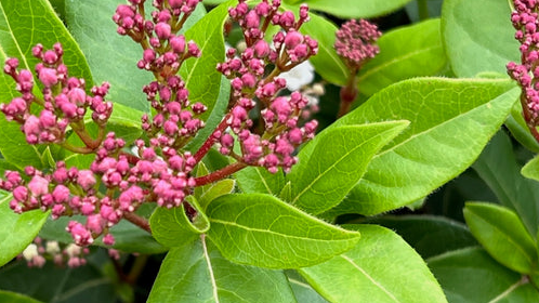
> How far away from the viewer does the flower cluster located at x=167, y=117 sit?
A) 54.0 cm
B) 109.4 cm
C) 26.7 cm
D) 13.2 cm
C
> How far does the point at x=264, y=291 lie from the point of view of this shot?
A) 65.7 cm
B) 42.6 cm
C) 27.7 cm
C
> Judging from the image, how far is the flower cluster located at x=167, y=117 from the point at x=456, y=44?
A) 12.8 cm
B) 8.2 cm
B
